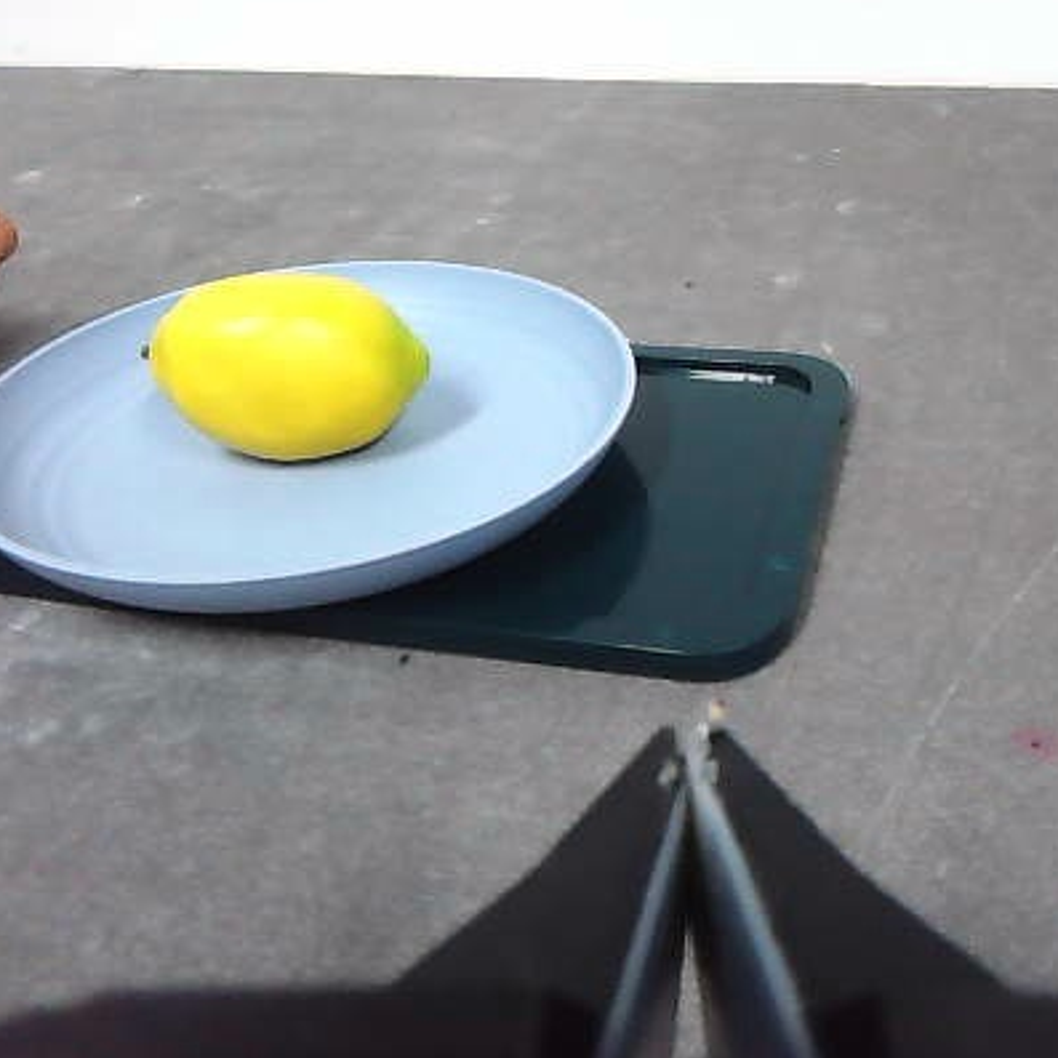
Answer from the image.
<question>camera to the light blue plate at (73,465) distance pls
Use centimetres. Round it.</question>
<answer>37</answer>
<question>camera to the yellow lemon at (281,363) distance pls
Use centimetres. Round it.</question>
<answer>34</answer>
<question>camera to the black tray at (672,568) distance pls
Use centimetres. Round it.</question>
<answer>33</answer>
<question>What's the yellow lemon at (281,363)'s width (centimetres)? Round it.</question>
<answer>5</answer>
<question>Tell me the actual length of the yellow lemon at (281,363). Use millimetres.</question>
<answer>77</answer>
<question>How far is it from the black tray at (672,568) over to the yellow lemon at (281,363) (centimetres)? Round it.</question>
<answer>13</answer>
